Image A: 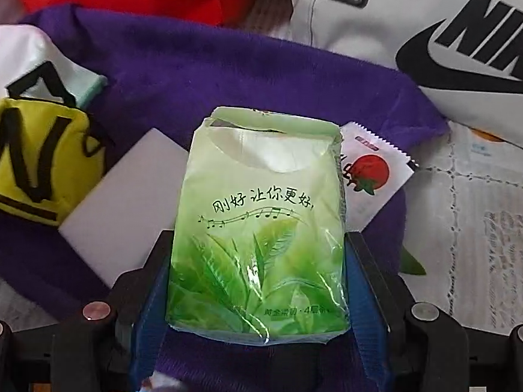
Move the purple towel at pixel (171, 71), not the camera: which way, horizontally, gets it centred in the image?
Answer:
right
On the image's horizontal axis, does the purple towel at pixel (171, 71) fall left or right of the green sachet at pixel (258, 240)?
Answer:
left
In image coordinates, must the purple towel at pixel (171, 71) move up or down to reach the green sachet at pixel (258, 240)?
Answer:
down
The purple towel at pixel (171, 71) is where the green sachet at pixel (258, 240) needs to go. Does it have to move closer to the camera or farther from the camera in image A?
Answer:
farther
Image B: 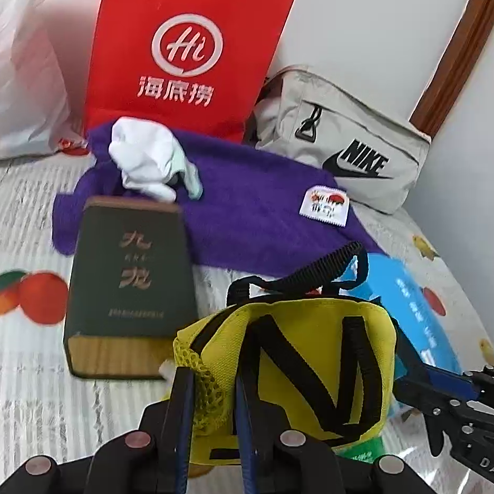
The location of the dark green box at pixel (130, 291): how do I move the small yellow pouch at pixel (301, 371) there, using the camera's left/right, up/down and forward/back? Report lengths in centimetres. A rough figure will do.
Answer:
8 to the left / 3 up / 6 forward
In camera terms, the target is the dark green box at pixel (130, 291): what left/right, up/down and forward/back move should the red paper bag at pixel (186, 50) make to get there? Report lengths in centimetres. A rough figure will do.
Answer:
2 to the left / 29 down / 12 back
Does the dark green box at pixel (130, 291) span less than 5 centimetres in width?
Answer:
no
